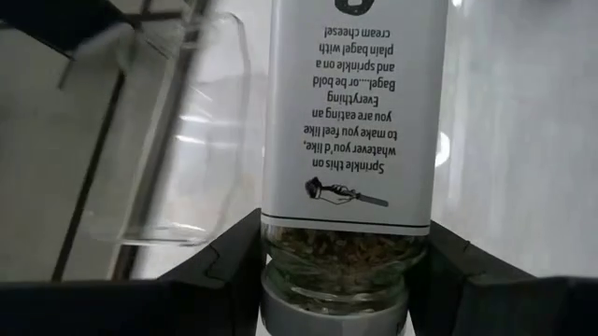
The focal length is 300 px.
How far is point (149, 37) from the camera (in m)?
1.876
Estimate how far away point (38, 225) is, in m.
1.760
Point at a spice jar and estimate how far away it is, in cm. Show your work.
Position in the image: (347, 121)
Endpoints: (264, 162), (433, 171)
Size in pixels = sqrt((433 - 264)**2 + (171 - 162)**2) = 169 px
Real size ~ 3.9 cm
Depth = focal length * real size / size in pixels = 300 * 3.9 / 169 = 6.9 cm
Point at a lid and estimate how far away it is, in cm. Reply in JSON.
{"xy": [334, 320], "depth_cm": 6.8}
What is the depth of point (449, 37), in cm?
36.4
